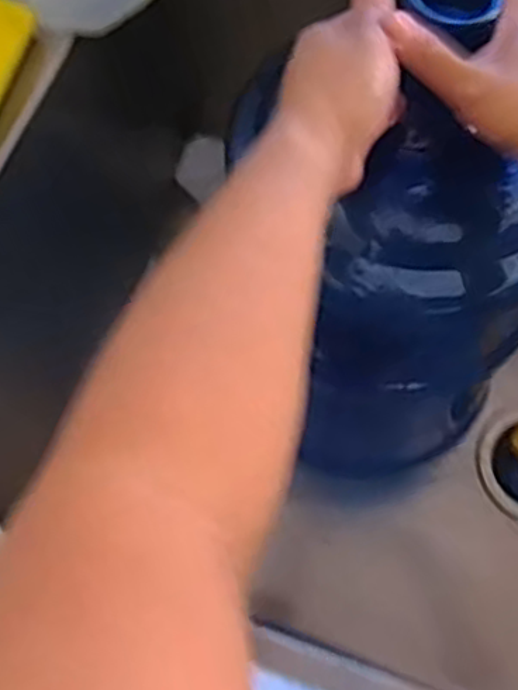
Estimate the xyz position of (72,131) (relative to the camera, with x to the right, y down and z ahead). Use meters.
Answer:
(-0.174, -0.199, 0.796)

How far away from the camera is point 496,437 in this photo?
2.959ft

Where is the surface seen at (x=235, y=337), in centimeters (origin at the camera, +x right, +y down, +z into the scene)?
(-0.8, -0.4, 31.6)

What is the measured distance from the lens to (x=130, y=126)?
0.870 metres

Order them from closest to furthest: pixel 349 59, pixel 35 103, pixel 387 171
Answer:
pixel 349 59, pixel 387 171, pixel 35 103

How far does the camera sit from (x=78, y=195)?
79.2cm

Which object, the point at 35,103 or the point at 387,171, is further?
the point at 35,103

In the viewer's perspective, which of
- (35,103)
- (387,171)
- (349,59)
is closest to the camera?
(349,59)

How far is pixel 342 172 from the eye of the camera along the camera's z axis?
1.397 feet

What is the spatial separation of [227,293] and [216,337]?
0.78 inches

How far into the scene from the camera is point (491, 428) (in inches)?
35.77

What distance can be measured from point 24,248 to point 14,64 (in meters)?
0.180

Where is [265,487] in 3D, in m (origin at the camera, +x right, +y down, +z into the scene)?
(0.002, 0.046, 0.305)

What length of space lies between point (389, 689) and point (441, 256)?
259mm

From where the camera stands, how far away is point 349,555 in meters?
1.135

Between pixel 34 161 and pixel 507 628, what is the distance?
2.250 feet

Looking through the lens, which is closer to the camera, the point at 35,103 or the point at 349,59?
the point at 349,59

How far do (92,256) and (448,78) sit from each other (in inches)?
17.42

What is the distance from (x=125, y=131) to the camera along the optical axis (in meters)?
0.867

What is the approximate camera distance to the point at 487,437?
0.905 metres

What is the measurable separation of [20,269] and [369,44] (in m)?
0.396

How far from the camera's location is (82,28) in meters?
0.610
